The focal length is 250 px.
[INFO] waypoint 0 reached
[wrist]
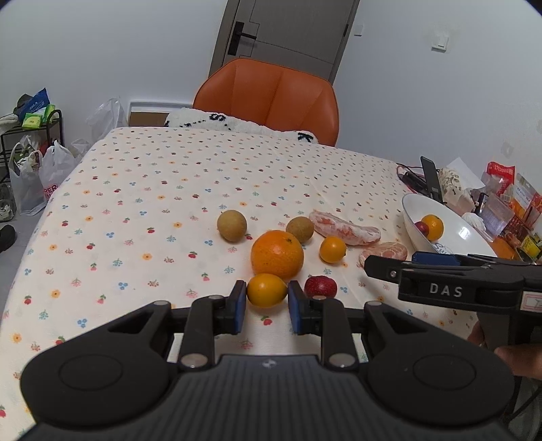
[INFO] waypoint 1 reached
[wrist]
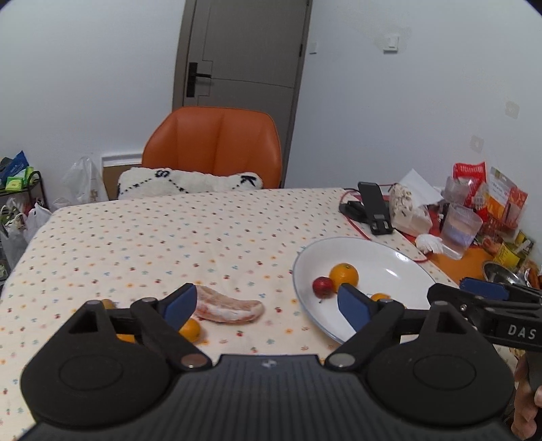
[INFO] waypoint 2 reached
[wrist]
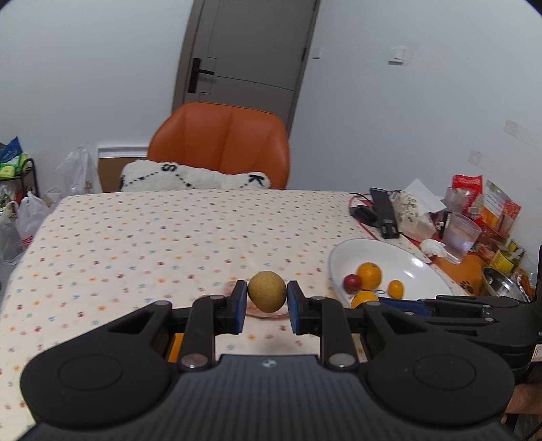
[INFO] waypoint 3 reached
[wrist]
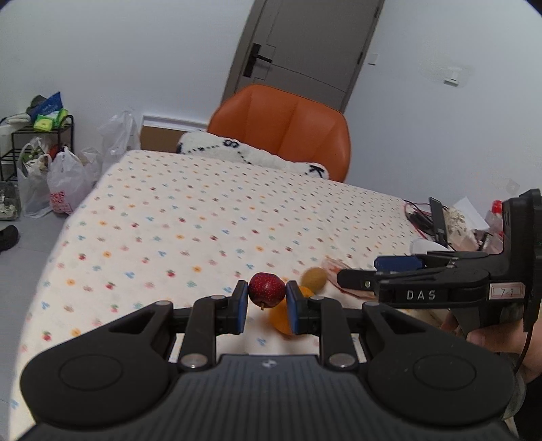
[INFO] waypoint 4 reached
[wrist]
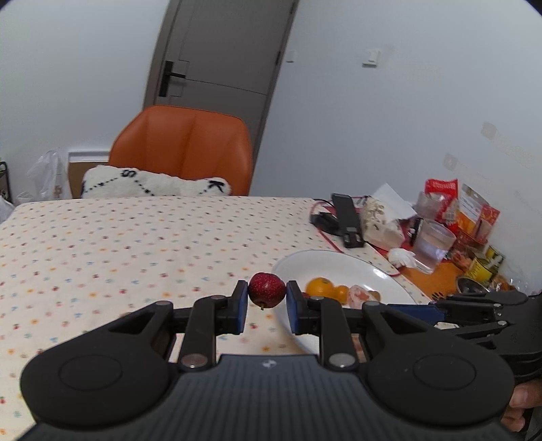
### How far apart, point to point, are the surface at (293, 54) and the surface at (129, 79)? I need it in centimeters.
Approximately 111.0 cm.

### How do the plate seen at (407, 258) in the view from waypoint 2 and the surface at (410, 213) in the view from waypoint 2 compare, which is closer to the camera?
That's the plate seen at (407, 258) in the view from waypoint 2.

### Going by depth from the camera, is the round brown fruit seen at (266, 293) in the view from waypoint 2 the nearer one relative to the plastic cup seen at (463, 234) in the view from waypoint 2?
yes

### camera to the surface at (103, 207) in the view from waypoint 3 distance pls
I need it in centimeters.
The surface at (103, 207) in the view from waypoint 3 sits about 25.4 cm away.

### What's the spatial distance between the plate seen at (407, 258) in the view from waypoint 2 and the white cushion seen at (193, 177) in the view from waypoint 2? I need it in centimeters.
62.3 cm

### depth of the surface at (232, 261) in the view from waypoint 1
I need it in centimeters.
Maybe 34.8 cm.

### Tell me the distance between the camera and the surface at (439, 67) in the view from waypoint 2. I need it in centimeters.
About 74.1 cm from the camera.

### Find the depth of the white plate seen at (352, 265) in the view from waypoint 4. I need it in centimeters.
The camera is 36.0 cm from the white plate seen at (352, 265) in the view from waypoint 4.

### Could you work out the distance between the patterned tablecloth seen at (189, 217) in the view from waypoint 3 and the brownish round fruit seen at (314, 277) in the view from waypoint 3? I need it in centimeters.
They're about 16.2 cm apart.

